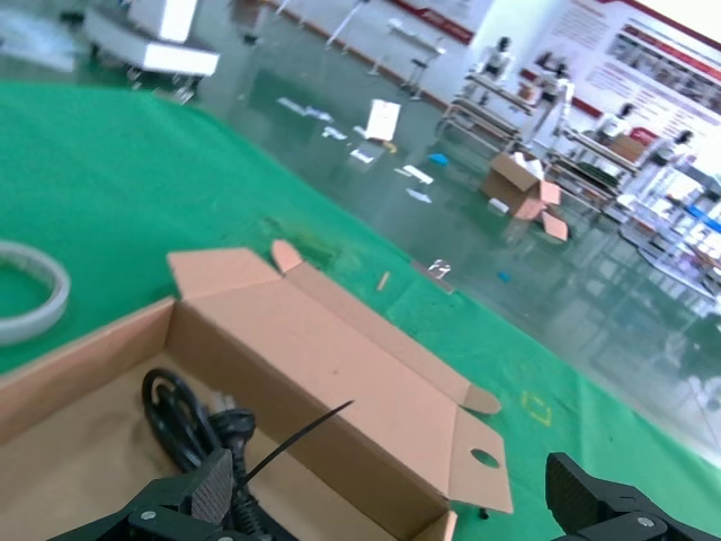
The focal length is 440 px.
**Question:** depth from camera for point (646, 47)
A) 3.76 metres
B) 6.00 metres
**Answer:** B

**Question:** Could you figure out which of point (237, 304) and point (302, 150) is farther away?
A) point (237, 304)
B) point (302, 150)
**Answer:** B

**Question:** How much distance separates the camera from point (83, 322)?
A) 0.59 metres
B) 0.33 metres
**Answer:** B

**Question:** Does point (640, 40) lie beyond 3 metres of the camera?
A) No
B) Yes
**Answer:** B

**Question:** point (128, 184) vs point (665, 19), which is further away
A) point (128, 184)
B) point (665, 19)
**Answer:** B

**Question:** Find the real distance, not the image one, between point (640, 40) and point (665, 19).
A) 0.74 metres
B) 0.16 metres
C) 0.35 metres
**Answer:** C

